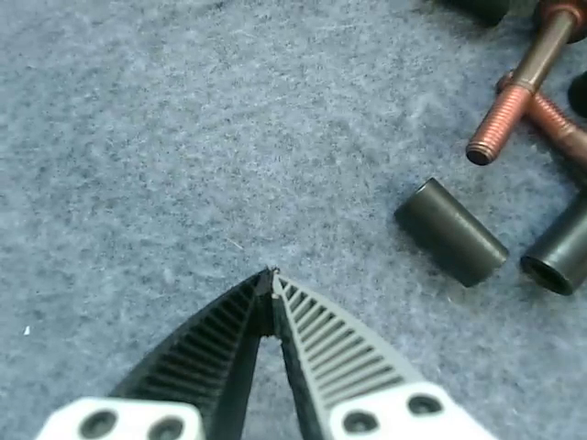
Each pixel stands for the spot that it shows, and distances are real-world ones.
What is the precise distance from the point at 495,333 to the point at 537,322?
14mm

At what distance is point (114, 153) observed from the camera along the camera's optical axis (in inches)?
6.13

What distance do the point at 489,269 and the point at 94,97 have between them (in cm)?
15.3

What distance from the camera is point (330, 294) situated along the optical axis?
0.461ft

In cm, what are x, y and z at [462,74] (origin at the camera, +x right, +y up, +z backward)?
(6.2, 5.3, -15.1)

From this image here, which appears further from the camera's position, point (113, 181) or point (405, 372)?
point (113, 181)

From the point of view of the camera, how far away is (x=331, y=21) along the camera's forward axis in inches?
6.25

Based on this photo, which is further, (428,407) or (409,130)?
(409,130)

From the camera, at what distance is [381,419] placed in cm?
7.2

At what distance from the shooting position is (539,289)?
13.6cm

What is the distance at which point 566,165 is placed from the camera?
0.468 feet

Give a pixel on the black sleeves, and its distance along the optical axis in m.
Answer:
(449, 231), 0.127 m

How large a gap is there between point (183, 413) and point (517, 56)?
0.519 ft

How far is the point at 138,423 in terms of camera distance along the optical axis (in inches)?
2.80

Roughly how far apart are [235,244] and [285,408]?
0.057 meters

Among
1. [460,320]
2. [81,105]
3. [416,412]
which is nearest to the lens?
[416,412]

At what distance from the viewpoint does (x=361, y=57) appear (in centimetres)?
15.5

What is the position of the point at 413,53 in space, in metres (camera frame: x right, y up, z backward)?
(0.044, 0.062, -0.154)
